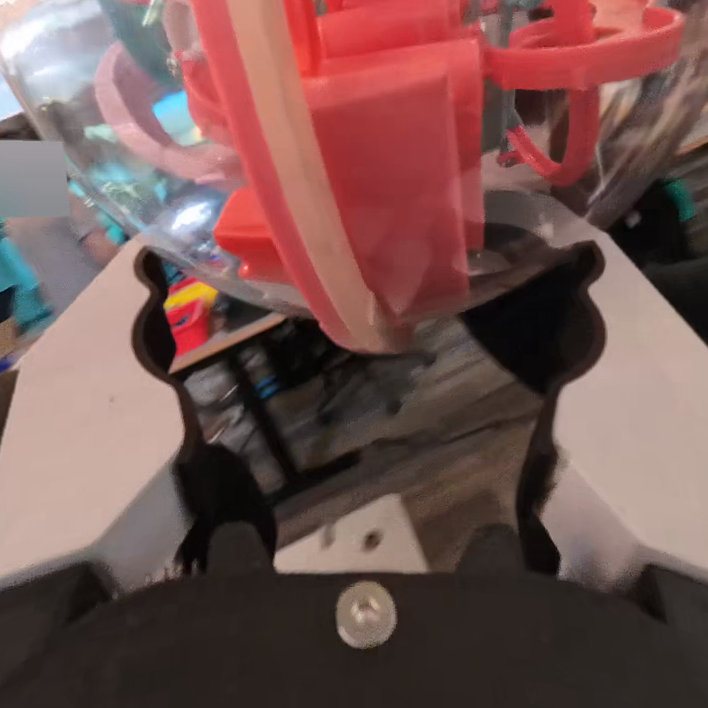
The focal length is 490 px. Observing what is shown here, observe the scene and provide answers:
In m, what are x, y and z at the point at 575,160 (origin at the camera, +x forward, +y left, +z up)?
(0.080, -0.039, 0.034)

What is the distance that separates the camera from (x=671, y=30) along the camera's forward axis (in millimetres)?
65

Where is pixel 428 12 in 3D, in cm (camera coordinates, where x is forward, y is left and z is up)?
(6.0, -1.0, 4.7)

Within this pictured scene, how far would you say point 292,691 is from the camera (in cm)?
5.0

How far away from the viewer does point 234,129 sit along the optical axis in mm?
59

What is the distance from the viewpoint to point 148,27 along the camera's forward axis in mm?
67

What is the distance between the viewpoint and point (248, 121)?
0.058m

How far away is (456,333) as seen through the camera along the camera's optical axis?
9.450 feet

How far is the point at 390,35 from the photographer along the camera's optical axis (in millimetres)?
61

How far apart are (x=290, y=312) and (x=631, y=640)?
0.074m

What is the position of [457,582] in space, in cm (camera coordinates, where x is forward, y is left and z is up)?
(5.6, -1.1, -2.3)

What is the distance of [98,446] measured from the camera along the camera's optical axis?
7.5cm

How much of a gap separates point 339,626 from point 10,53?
0.325ft

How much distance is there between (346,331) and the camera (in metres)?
0.087

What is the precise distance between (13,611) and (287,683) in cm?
3.2
